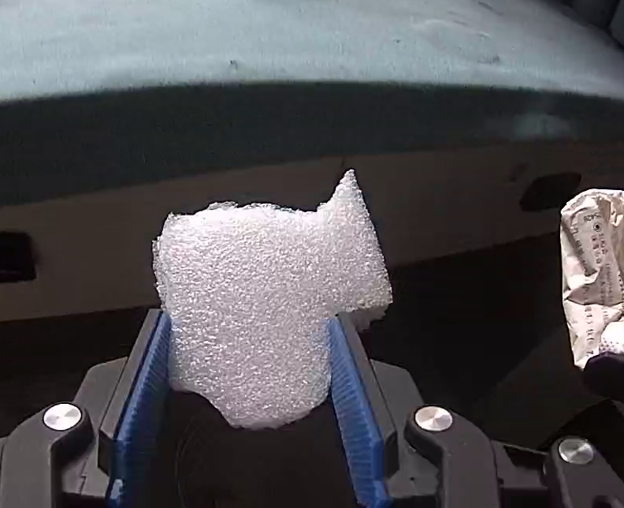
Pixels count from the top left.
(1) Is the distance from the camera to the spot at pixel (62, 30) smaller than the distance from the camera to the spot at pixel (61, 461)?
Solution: No
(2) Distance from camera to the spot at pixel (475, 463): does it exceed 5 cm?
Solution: Yes
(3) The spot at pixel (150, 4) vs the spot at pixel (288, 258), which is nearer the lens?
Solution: The spot at pixel (288, 258)
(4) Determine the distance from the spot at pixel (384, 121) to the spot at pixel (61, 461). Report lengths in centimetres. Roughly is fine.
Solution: About 20 cm
